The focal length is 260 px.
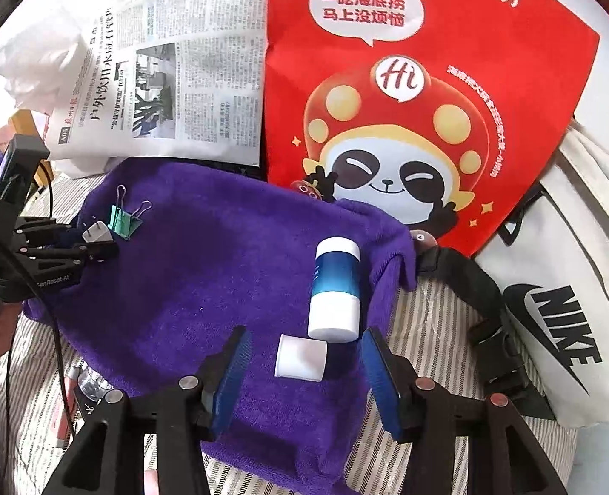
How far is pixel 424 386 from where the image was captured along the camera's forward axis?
0.07 meters

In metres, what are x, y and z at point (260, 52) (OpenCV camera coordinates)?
(-0.034, -0.154, 0.162)

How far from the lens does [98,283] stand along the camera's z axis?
0.647 feet

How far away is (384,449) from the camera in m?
0.14

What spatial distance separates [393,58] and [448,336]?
225 mm

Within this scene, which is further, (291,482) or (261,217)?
(261,217)

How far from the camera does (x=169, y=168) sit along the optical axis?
256 mm

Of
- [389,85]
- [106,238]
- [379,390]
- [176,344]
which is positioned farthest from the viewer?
[106,238]

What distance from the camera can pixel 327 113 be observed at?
7.11 inches

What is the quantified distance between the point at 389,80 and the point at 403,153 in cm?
5.7

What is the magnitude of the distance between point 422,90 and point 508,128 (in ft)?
0.22

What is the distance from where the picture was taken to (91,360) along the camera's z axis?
4.97 inches

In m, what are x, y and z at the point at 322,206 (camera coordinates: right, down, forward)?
(0.016, -0.036, 0.225)

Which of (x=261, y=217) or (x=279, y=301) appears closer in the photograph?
(x=279, y=301)

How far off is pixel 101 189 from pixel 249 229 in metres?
0.19

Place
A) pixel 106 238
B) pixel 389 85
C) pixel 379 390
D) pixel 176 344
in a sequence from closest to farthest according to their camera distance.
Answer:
pixel 379 390 < pixel 389 85 < pixel 176 344 < pixel 106 238

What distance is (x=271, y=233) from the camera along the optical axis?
0.24 m

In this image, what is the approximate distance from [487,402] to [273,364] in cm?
14.6

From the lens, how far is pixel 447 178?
0.579 ft

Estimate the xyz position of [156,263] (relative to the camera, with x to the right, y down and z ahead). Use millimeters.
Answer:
(-138, 13, 216)

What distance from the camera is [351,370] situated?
16.2cm

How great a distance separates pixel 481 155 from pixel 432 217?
0.07 m

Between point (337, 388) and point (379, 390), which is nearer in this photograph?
point (379, 390)
